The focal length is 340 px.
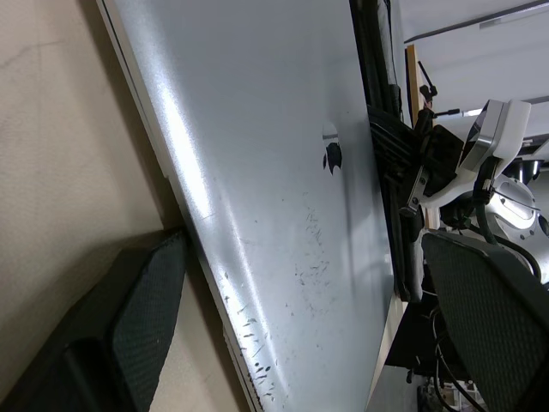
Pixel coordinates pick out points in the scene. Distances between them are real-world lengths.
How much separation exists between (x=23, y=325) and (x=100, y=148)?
4.1cm

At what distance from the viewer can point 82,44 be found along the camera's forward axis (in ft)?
0.249

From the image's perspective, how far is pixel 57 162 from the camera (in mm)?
73

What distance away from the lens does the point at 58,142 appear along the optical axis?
0.241 ft

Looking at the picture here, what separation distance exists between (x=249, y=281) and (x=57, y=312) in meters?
0.049

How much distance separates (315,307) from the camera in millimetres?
134

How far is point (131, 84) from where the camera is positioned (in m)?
0.078

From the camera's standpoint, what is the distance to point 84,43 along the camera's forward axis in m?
0.076

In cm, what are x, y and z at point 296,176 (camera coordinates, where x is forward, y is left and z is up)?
(12.7, -0.8, 1.1)

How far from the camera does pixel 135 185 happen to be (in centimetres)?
8.7

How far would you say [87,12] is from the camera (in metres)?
0.076

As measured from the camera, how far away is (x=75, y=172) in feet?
0.252

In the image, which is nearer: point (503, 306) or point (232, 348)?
point (503, 306)

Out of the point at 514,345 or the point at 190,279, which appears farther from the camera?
the point at 190,279

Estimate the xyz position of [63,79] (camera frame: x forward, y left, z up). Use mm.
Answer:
(74, 47, 28)

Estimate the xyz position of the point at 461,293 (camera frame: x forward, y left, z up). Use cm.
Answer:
(8.1, -4.5, -2.1)

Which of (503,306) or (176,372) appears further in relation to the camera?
(176,372)

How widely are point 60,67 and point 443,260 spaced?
0.104 meters

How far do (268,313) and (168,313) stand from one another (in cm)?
3.7

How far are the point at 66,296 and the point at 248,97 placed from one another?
0.070 m

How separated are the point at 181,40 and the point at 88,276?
5.9 centimetres
